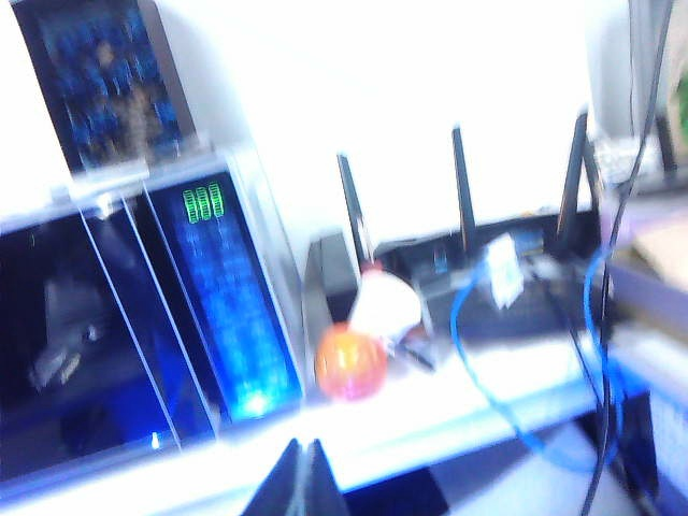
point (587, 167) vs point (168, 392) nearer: point (168, 392)
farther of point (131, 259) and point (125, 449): point (125, 449)
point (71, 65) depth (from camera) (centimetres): 86
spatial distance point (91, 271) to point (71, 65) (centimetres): 60
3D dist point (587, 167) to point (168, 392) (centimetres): 57
